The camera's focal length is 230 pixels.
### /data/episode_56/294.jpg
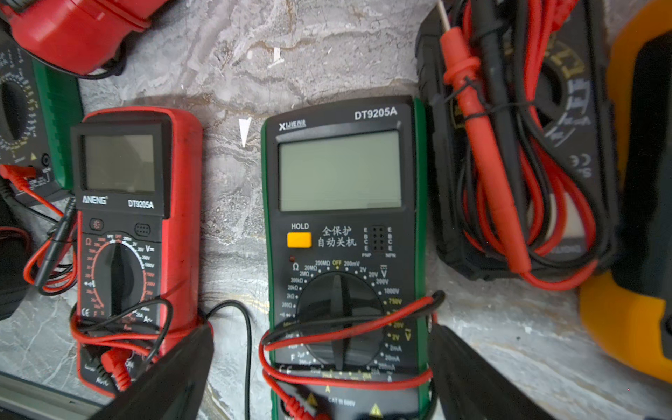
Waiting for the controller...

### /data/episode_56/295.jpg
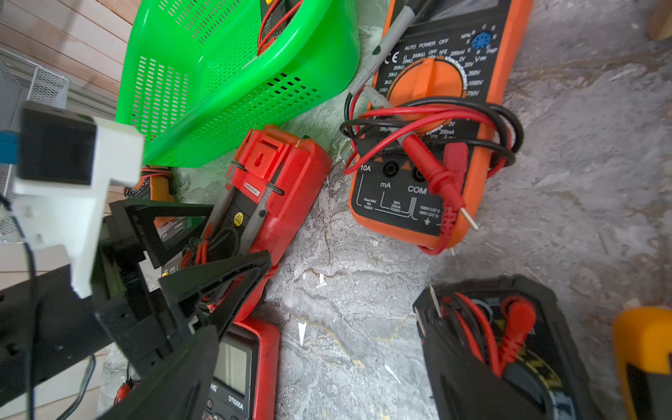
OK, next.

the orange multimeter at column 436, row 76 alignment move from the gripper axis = Right by 6.6 cm / up by 9.0 cm
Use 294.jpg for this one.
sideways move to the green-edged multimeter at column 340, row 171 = Right by 0.8 cm
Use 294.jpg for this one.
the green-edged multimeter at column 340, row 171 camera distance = 12.1 cm
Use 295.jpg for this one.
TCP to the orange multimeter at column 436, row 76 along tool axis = 9.4 cm
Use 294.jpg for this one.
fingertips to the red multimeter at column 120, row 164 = 16.4 cm
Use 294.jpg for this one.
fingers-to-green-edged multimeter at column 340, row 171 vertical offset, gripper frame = Up by 4.9 cm
